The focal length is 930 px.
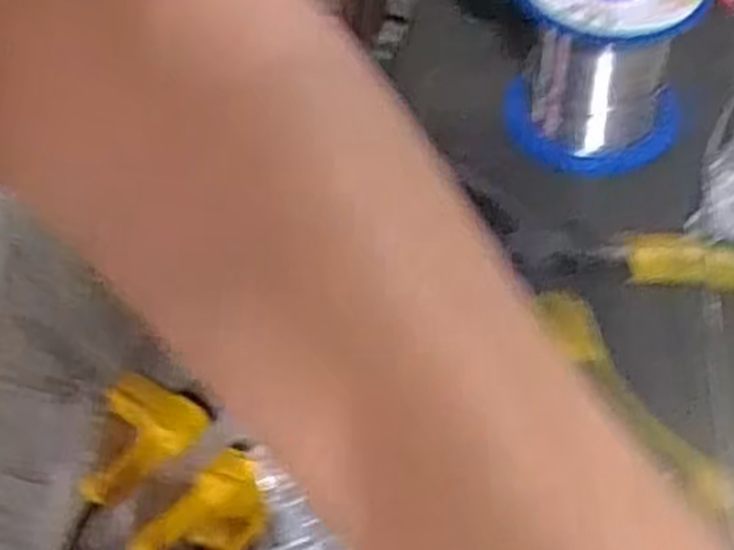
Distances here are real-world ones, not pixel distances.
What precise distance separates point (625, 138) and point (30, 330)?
1146 millimetres

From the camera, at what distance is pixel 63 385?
4.156 feet

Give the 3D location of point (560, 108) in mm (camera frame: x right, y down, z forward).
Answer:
(73, -63, 345)

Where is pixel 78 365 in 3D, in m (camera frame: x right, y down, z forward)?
(-0.388, 0.122, 1.280)

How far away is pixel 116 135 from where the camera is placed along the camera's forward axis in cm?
17.2

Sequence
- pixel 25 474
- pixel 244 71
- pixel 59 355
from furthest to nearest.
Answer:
pixel 59 355, pixel 25 474, pixel 244 71

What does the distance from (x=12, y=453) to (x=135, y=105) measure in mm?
1124

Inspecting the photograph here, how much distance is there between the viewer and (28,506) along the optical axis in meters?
1.14

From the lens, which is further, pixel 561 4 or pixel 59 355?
pixel 59 355

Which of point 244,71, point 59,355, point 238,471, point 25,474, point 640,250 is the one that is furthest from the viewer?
point 59,355

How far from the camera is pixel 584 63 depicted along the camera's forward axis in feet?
1.04

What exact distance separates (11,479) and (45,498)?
55mm

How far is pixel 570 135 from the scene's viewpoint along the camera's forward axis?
345 millimetres

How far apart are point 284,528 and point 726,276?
160mm

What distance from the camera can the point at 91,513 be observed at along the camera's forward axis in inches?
42.69

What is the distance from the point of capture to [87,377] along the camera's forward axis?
126.5cm

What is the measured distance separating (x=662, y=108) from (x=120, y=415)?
0.99 meters

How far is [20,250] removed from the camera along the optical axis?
4.619 feet

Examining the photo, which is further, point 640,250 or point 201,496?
point 201,496

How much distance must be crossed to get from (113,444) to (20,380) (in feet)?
0.65

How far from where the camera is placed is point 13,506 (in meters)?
1.14

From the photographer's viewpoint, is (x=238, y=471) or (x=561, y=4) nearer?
(x=561, y=4)

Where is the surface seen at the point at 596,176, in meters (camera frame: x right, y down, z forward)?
(0.087, -0.037, 0.346)
